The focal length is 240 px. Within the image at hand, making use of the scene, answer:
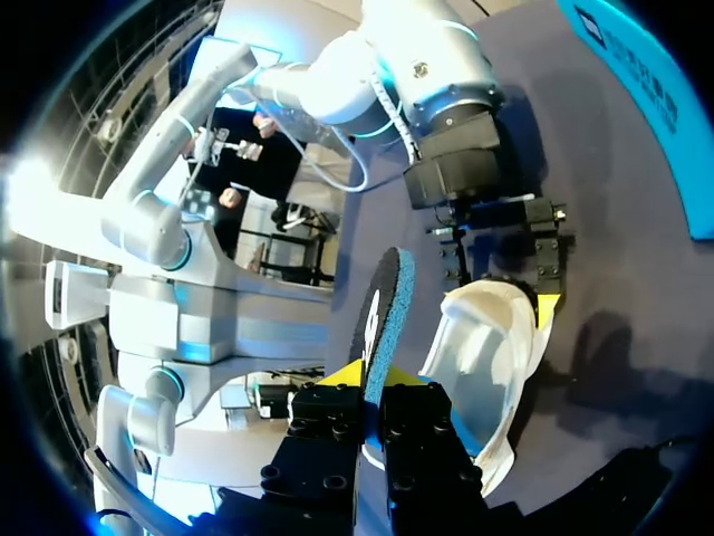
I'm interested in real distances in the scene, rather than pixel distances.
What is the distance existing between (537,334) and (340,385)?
0.184 meters

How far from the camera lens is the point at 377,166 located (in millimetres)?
486

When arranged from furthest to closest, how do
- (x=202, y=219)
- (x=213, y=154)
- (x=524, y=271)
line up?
1. (x=213, y=154)
2. (x=202, y=219)
3. (x=524, y=271)

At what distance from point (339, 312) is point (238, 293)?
415 millimetres

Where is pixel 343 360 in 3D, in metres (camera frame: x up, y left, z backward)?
(-0.179, 0.062, -0.468)

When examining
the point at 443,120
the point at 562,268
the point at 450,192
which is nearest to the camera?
the point at 450,192

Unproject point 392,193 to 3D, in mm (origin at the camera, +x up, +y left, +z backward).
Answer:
(153, -37, -426)

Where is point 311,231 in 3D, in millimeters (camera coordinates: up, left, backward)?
(535, 760, -2834)

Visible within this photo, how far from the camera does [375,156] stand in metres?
0.505

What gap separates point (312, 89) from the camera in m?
0.195

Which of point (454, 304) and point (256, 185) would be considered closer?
point (454, 304)

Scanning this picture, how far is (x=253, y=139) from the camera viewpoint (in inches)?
36.47

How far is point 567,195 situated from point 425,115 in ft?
0.559

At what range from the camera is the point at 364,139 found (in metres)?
0.289

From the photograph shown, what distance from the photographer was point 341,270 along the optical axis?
1.735 ft

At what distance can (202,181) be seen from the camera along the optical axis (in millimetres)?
872

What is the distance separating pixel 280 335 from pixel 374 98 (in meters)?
0.747

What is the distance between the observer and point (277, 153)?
1021mm

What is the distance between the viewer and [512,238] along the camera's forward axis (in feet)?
0.753

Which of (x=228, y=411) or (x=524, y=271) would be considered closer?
(x=524, y=271)

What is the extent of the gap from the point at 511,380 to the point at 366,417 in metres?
0.122

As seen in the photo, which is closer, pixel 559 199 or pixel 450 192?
pixel 450 192

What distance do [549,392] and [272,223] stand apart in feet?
9.717
